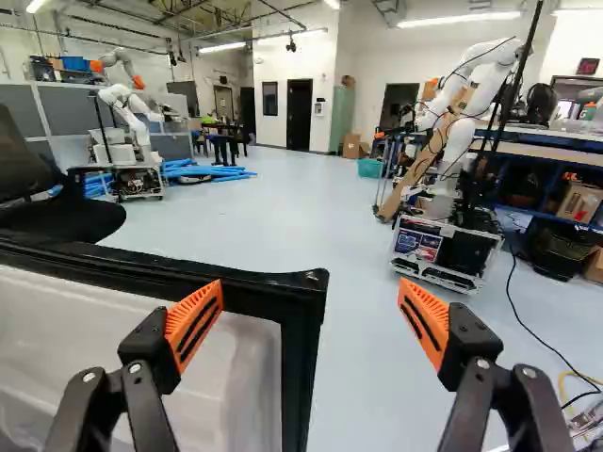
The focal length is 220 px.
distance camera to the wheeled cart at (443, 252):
1.42 m
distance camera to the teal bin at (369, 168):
4.53 m
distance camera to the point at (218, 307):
0.18 m
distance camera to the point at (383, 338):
1.12 m
